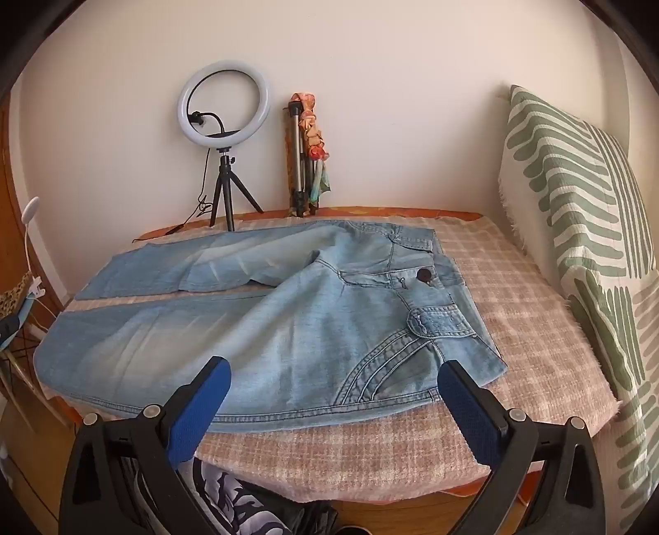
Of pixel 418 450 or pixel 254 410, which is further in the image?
pixel 254 410

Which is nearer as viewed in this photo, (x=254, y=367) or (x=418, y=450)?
(x=418, y=450)

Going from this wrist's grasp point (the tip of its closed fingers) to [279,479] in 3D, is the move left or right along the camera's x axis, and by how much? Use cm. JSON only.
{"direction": "left", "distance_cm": 5.0}

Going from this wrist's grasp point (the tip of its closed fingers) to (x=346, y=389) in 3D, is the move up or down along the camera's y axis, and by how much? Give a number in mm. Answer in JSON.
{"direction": "down", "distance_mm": 71}

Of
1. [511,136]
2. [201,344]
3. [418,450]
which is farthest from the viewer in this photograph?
[511,136]

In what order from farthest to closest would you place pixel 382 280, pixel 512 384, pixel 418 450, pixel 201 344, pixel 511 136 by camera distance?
pixel 511 136
pixel 382 280
pixel 201 344
pixel 512 384
pixel 418 450

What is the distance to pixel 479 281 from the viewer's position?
0.396m

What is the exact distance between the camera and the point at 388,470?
0.608 ft

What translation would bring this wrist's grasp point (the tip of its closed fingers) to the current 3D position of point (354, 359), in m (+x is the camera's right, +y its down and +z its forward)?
(0.024, 0.046, 0.148)

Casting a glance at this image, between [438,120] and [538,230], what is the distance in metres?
0.378

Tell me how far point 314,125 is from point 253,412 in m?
0.579

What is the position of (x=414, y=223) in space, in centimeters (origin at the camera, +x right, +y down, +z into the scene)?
(19.8, -15.2, 58.6)

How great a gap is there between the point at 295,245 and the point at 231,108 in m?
0.444

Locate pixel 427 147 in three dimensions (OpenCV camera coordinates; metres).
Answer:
(0.255, -0.369, 0.577)

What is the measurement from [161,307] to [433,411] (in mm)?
442

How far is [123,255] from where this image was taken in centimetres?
58.0

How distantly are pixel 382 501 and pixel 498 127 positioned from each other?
0.846 m

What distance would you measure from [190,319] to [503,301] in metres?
0.501

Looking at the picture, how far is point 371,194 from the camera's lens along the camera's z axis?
673mm

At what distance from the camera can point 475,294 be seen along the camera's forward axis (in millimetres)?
370

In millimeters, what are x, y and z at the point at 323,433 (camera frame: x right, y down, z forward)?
(-9, 146, 221)

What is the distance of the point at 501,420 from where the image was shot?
2.15 inches

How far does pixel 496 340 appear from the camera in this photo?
0.953 feet

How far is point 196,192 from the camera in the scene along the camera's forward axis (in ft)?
2.253

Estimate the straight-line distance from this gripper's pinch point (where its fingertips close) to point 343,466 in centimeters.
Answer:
14.7

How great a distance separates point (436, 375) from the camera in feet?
0.779

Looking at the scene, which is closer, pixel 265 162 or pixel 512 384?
pixel 512 384
